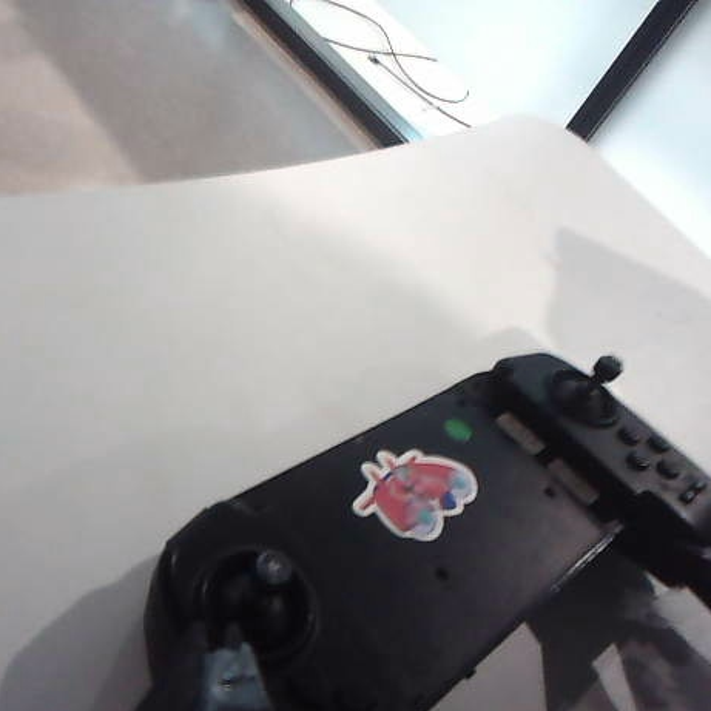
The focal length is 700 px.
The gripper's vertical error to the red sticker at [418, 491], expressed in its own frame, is 7.6 cm down.
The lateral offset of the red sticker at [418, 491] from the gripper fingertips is 5.7 cm right.
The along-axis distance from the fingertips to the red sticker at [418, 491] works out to 13.0 cm.
